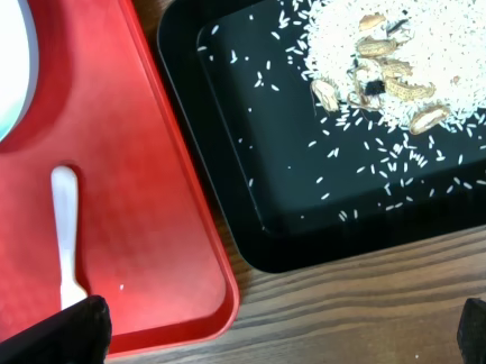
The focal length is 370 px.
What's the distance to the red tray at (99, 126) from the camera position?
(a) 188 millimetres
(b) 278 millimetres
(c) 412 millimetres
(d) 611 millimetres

(b) 278 millimetres

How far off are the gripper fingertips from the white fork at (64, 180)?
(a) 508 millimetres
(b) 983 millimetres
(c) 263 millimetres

(c) 263 millimetres

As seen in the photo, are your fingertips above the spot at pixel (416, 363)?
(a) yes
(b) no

(a) yes

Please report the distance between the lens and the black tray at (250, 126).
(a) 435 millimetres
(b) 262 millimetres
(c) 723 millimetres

(b) 262 millimetres

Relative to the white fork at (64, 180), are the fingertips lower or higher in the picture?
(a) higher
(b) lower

(b) lower

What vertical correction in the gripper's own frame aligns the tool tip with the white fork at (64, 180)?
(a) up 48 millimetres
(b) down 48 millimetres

(b) down 48 millimetres

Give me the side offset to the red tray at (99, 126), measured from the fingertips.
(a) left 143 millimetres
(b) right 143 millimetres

(a) left 143 millimetres

